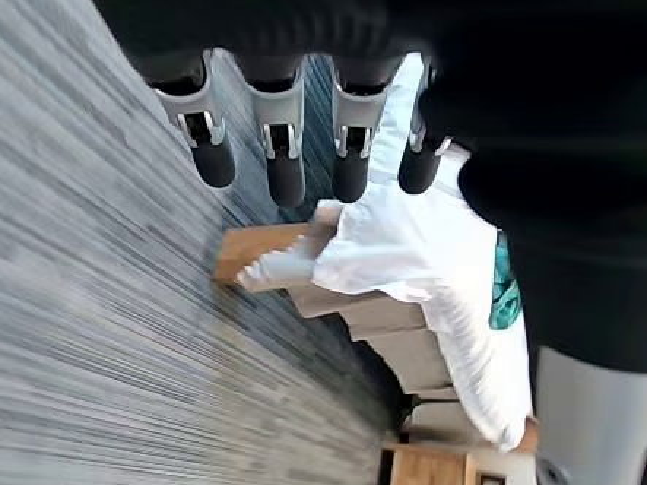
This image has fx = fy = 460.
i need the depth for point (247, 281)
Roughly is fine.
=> 91 cm
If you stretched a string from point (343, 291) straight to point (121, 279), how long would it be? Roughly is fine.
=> 38 cm
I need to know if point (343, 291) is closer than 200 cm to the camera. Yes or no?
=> yes
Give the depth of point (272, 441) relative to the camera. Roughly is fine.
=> 107 cm
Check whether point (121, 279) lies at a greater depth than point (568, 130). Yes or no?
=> yes
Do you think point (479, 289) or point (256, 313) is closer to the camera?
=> point (479, 289)
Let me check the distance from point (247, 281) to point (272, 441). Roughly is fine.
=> 44 cm
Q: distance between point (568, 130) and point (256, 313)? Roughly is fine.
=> 101 cm
